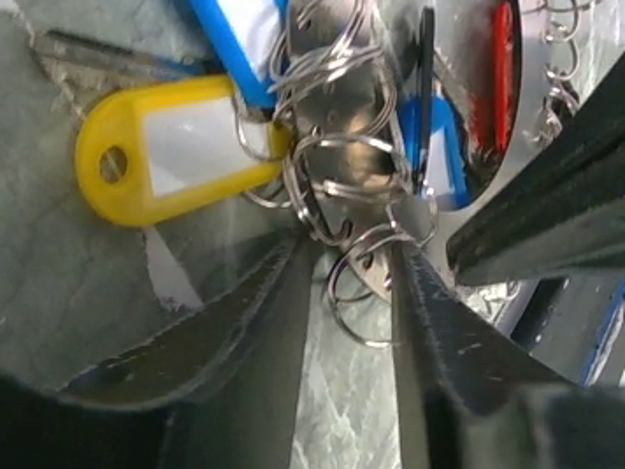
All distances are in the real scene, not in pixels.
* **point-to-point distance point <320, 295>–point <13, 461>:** 12.5 cm.
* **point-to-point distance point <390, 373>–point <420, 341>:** 10.9 cm.
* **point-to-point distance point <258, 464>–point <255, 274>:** 3.2 cm.
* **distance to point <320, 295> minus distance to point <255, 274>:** 4.5 cm.
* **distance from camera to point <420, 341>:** 9.0 cm.
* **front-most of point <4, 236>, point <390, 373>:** Point <4, 236>.
